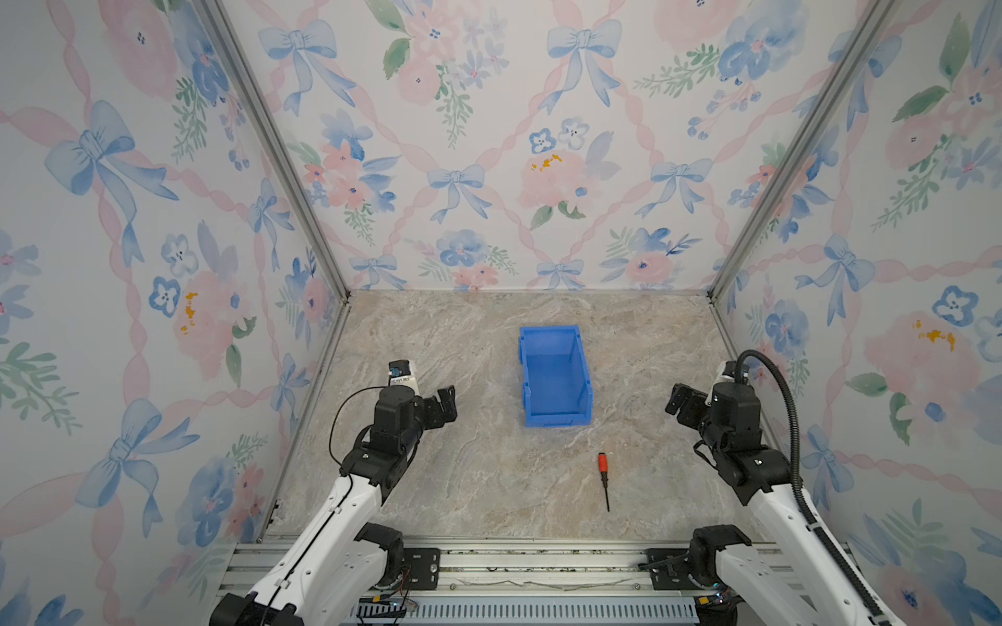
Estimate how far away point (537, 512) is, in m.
0.83
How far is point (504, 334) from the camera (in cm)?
112.8
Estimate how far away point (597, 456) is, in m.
0.90
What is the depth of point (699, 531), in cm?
69.1
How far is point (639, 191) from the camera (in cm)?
100.1
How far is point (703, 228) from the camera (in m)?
1.08
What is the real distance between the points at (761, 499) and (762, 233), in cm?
79.2
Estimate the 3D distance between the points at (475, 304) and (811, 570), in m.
0.94
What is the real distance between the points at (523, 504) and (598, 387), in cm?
35.3
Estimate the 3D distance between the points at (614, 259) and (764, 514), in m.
0.79
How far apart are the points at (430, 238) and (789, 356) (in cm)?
97.4
